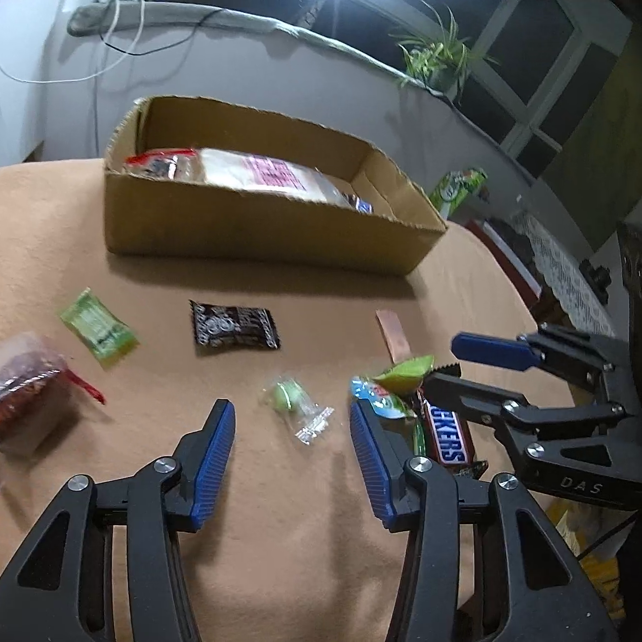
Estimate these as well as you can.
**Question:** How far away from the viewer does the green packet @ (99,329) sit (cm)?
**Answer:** about 13.5 centimeters

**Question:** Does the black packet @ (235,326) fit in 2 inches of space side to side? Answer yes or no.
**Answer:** yes

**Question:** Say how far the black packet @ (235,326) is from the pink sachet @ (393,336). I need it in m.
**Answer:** about 0.116 meters

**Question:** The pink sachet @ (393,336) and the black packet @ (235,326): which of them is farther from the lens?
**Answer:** the pink sachet

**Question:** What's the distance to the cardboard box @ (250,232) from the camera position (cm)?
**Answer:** about 17.6 centimeters

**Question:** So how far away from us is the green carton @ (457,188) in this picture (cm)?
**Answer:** about 75.8 centimeters

